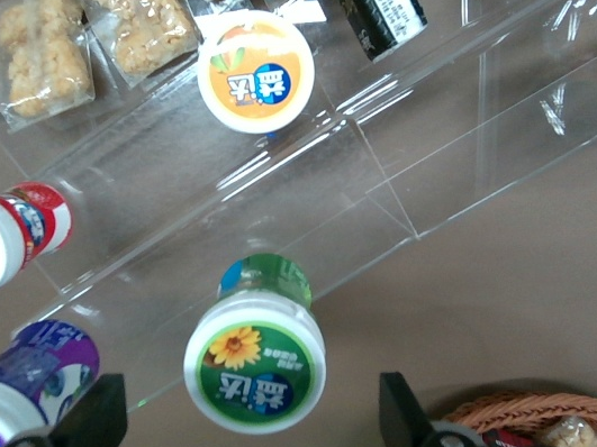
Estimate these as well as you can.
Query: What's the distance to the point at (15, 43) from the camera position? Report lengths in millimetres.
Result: 316 millimeters.
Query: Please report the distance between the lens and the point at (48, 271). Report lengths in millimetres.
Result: 389 millimeters.
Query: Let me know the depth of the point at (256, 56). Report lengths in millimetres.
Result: 198 millimeters.
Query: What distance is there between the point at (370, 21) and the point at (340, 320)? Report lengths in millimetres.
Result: 267 millimeters.
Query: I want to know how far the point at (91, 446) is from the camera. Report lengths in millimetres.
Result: 112 millimeters.
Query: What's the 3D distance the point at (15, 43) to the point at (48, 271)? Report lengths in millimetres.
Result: 195 millimeters.
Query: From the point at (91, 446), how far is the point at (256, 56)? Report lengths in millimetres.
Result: 165 millimeters.
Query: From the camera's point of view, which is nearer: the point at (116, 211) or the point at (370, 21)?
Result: The point at (370, 21).
